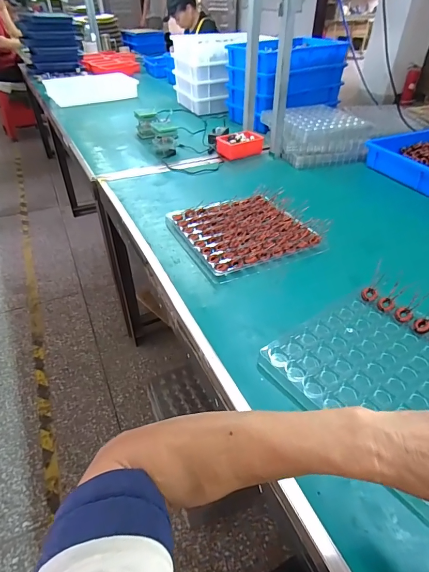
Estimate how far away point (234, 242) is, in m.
0.81
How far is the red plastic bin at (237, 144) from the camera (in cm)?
124.1
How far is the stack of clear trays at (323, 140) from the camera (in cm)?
125.8
